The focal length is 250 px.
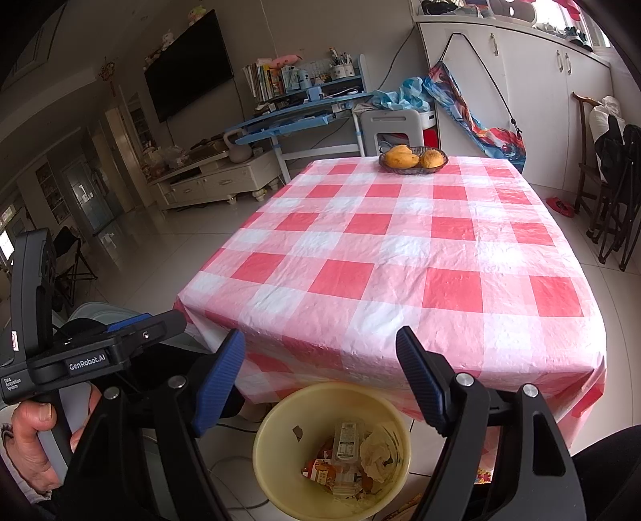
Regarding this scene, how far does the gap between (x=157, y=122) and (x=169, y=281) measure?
2.17 meters

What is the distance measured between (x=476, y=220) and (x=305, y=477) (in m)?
0.53

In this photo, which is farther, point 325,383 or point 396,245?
point 325,383

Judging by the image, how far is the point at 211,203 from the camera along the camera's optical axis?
2050mm

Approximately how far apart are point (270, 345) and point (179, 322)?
105 millimetres

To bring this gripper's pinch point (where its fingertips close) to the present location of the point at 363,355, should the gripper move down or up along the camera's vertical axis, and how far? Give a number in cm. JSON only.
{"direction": "down", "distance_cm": 3.0}

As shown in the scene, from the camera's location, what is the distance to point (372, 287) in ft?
0.76

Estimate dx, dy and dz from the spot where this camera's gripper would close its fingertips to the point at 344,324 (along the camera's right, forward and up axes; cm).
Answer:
(1.9, 7.6, -1.0)

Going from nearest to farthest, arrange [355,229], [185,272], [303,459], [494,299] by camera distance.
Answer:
[494,299], [355,229], [303,459], [185,272]

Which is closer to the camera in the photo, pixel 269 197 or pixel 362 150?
pixel 362 150

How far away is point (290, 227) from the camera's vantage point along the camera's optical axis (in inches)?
14.29

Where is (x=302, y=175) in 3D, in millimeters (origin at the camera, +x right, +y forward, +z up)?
(-41, 527, 211)

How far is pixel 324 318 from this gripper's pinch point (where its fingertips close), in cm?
8.7

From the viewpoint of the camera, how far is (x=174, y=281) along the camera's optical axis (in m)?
1.19

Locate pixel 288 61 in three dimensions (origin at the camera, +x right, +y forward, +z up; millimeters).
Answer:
(-208, 1161, 1337)

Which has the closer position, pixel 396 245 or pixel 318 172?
pixel 396 245

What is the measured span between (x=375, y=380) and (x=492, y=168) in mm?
461

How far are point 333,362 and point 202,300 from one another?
0.570 feet

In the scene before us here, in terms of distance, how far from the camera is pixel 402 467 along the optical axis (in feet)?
0.71

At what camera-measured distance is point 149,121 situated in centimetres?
202.0

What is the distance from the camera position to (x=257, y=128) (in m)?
1.21

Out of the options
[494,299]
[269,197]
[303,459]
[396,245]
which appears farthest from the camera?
[269,197]

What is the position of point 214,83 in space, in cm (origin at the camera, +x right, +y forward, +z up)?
(-85.4, 143.9, 150.1)

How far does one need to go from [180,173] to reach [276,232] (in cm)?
218.0

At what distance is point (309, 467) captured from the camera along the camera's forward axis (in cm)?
36.7

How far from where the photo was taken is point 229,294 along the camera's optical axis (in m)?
0.27

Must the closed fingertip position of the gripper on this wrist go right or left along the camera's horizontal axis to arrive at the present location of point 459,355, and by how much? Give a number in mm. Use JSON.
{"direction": "right", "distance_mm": 101}
